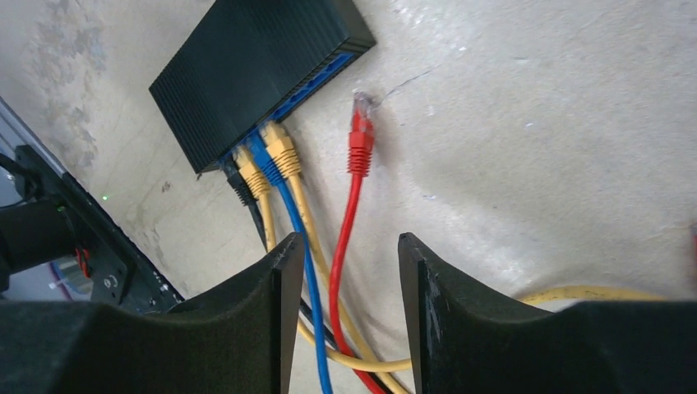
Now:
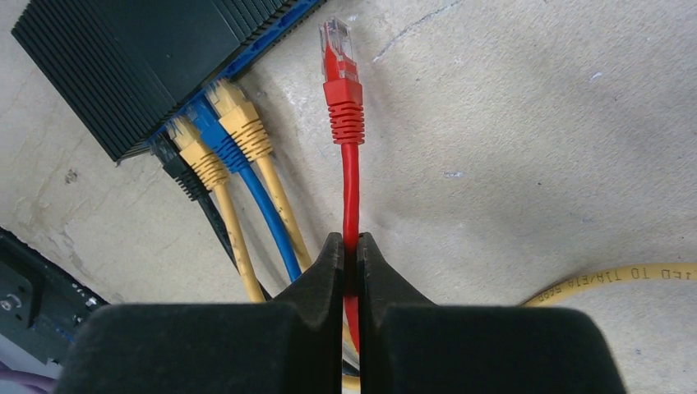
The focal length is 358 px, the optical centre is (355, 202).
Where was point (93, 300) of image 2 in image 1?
[165, 287]
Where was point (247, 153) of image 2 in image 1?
[283, 172]
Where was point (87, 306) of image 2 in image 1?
[161, 291]
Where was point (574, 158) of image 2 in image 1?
[519, 187]
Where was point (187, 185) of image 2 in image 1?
[242, 193]
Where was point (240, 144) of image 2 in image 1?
[278, 166]
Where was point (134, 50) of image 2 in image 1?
[217, 100]
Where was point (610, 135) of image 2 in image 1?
[544, 170]
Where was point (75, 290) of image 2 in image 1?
[154, 277]
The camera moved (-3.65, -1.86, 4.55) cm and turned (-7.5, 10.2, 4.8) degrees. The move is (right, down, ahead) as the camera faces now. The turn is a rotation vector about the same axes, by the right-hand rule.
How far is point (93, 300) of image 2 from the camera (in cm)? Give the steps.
In image 1: (165, 287)
Lens distortion: small
Corrected for the turn = (165, 287) rotated by (7.5, -10.2, -4.8) degrees = (88, 265)
Shift in y = 265 - 300 = -35 px
Pixels from centre = 265 - 202 = 63 px
Depth = (focal length * move down - pixels from centre * move ahead) / shift = (358 * (-1.86) - 63 * 4.55) / (-35) = (-665.88 - 286.65) / (-35) = -952.53 / (-35) = 27.2 cm
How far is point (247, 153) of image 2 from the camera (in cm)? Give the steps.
In image 1: (283, 172)
Lens distortion: small
Corrected for the turn = (283, 172) rotated by (7.5, -10.2, -4.8) degrees = (207, 130)
Shift in x = 207 - 247 = -40 px
Pixels from centre = 207 - 355 = -148 px
Depth = (focal length * move right - pixels from centre * move ahead) / shift = (358 * (-3.65) - (-148) * 4.55) / (-40) = (-1306.7 - (-673.4)) / (-40) = -633.3 / (-40) = 15.8 cm
